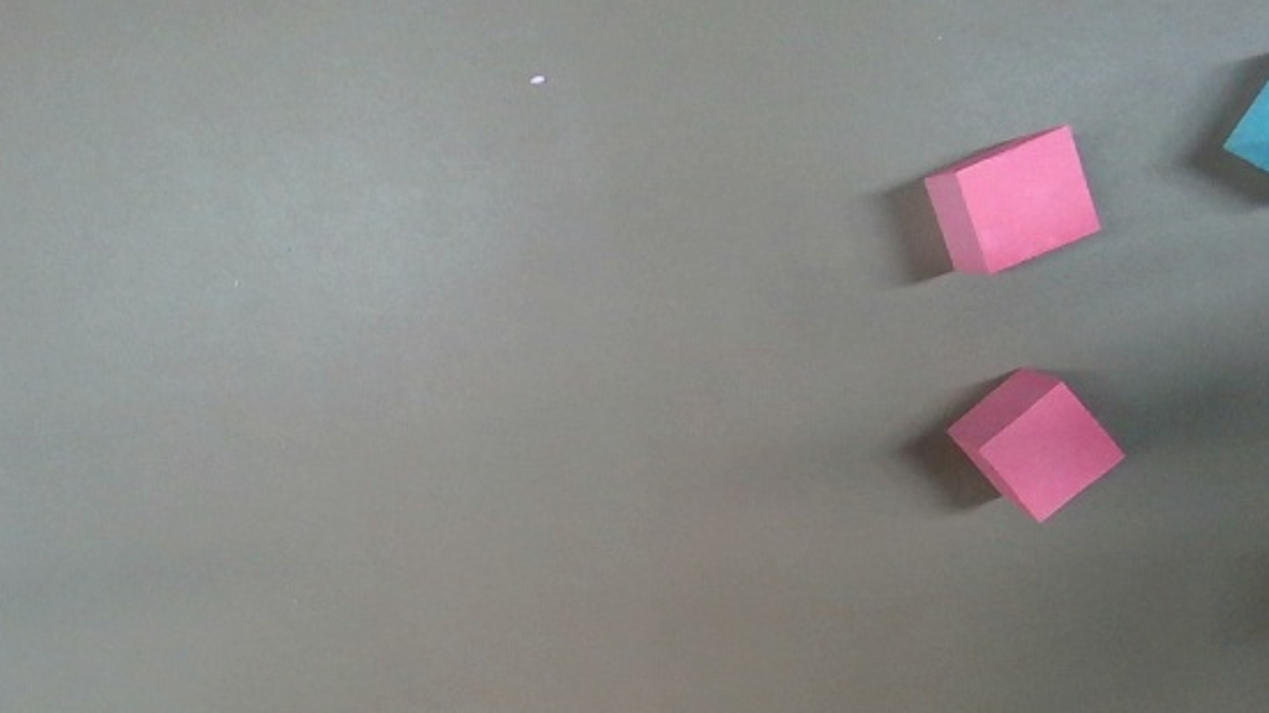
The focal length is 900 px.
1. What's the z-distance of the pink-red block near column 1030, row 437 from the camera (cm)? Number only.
50.8
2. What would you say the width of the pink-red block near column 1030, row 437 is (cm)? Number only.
6.4
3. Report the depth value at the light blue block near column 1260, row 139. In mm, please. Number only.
485
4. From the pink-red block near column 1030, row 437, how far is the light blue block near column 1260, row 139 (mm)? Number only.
200
